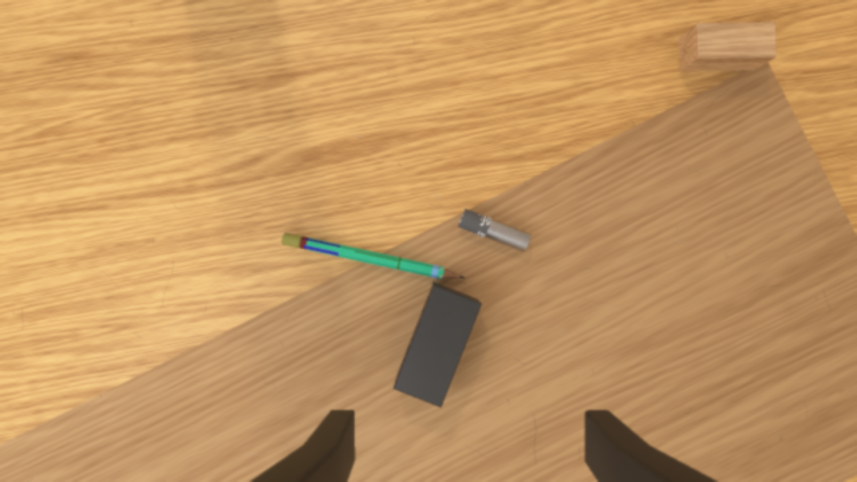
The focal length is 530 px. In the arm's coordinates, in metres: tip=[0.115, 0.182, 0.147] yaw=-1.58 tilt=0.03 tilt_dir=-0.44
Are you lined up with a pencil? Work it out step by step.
Pencil: pixel (368, 256)
Where the gripper would land: (447, 333)
Offset right in the picture ≈ -0.054 m
Offset up in the picture ≈ 0.050 m
Picture right, in the arm's axes = (cos(yaw), sin(yaw)) = (cos(-1.58), sin(-1.58)) = (-0.009, -1.000)
Picture up, in the arm's axes = (-sin(yaw), cos(yaw)) = (1.000, -0.009)
Move = offset right * picture right + offset up * picture up = -0.054 * (-0.009, -1.000) + 0.050 * (1.000, -0.009) = (0.050, 0.054) m
Target = tip + move = (0.115, 0.182) + (0.050, 0.054) = (0.165, 0.236) m
Distance to move = sqrt(0.050^2 + 0.054^2) = 0.074 m
Lined up (within 0.02 m)? 0.074 >= 0.02, so no
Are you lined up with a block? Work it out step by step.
Block: pixel (437, 344)
Where the gripper would land: (447, 333)
Offset right in the picture ≈ -0.007 m
Offset up in the picture ≈ -0.008 m
Picture right, in the arm's axes = (cos(yaw), sin(yaw)) = (cos(-1.58), sin(-1.58)) = (-0.009, -1.000)
Picture up, in the arm's axes = (-sin(yaw), cos(yaw)) = (1.000, -0.009)
Move = offset right * picture right + offset up * picture up = -0.007 * (-0.009, -1.000) + (-0.008) * (1.000, -0.009) = (-0.008, 0.007) m
Target = tip + move = (0.115, 0.182) + (-0.008, 0.007) = (0.107, 0.189) m
Distance to move = sqrt((-0.008)^2 + 0.007^2) = 0.011 m
Lined up (within 0.02 m)? 0.011 < 0.02, so yes
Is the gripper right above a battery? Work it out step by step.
Battery: pixel (494, 230)
Where the gripper would land: (447, 333)
Offset right in the picture ≈ 0.033 m
Offset up in the picture ≈ 0.066 m
Picture right, in the arm's axes = (cos(yaw), sin(yaw)) = (cos(-1.58), sin(-1.58)) = (-0.009, -1.000)
Picture up, in the arm's axes = (-sin(yaw), cos(yaw)) = (1.000, -0.009)
Move = offset right * picture right + offset up * picture up = 0.033 * (-0.009, -1.000) + 0.066 * (1.000, -0.009) = (0.066, -0.034) m
Target = tip + move = (0.115, 0.182) + (0.066, -0.034) = (0.181, 0.148) m
Distance to move = sqrt(0.066^2 + (-0.034)^2) = 0.074 m
Lined up (within 0.02 m)? 0.074 >= 0.02, so no
